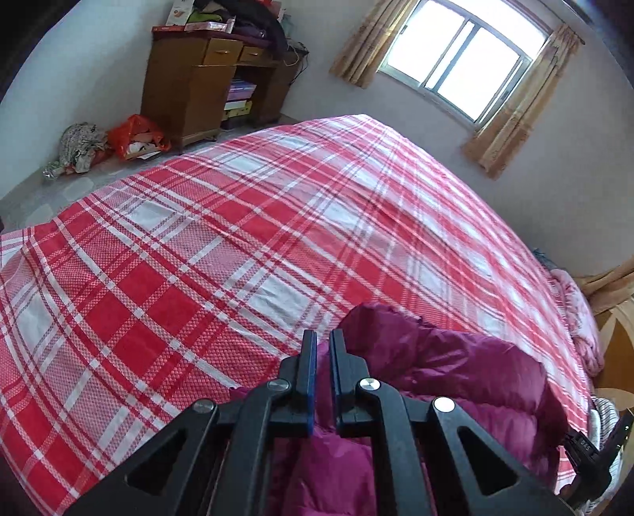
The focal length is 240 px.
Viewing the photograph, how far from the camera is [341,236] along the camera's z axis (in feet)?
0.981

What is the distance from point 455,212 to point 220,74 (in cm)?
139.9

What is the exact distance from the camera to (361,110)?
65.00 inches

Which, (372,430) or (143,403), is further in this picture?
(143,403)

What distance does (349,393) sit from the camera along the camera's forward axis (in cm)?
7.3

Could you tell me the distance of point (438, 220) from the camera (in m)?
0.498

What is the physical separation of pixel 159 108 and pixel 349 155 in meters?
1.384

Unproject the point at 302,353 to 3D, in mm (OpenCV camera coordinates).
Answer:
(-7, 32, 95)

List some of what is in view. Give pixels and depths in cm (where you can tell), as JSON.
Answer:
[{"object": "magenta puffer jacket", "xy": [455, 357]}, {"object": "curtained window", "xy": [463, 51]}, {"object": "cluttered wooden desk", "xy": [190, 87], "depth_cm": 87.2}]

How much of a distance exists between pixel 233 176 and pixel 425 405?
0.315m

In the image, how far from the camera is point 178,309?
0.531ft

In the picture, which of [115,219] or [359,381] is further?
[115,219]

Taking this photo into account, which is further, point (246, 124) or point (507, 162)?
point (246, 124)

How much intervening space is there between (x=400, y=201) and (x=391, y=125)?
5.421 ft

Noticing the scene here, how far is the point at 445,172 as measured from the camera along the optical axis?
3.080 ft

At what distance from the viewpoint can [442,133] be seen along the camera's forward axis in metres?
1.526

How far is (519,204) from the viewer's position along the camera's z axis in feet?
4.920

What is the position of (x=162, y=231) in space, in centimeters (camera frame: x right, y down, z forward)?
(-14.7, -4.0, 19.4)
